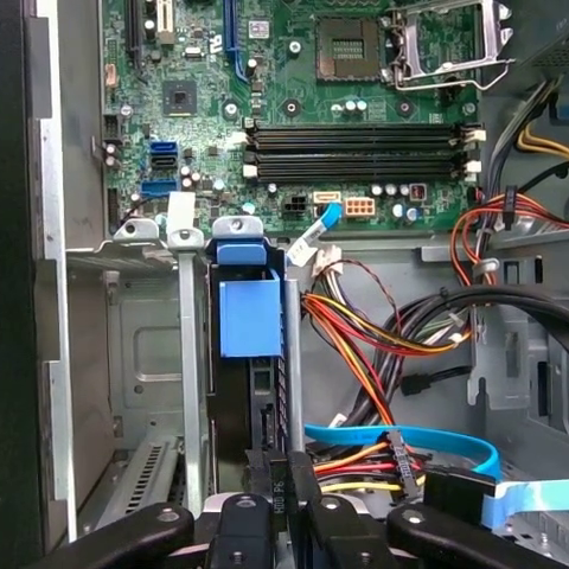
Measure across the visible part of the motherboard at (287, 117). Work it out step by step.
True span ≈ 24.1 cm
Edges: (103, 117), (475, 117)
Apparent span = 475 - 103 = 372 px
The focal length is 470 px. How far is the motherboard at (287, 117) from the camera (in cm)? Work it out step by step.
Depth = focal length × true span / apparent span = 470 × 24.1 / 372 = 30.4 cm
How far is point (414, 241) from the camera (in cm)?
31.7
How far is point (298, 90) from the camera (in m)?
0.30
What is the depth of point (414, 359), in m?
0.32
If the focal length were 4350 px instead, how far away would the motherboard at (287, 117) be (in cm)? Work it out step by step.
Depth = focal length × true span / apparent span = 4350 × 24.1 / 372 = 281.8 cm
